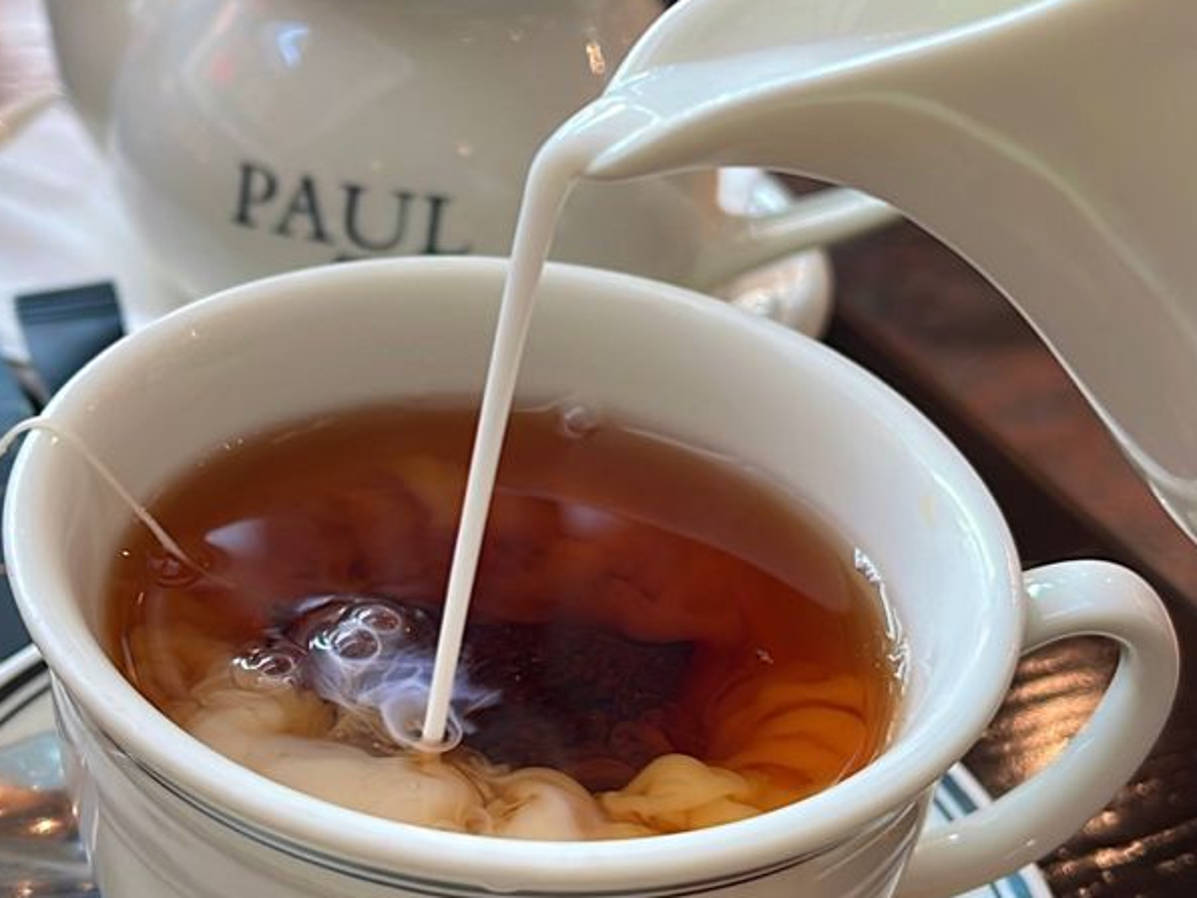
The cup rim at (481, 850) from the white teapot at (366, 9), distance in mm? Straight line: 183 mm.
Roughly how far is the surface at (215, 145) from the surface at (302, 678) in the actual scene in mm? 116 mm or so.
How far apart are the surface at (740, 738) and the surface at (1083, 876) in real space, point to point in mm? ~66 mm
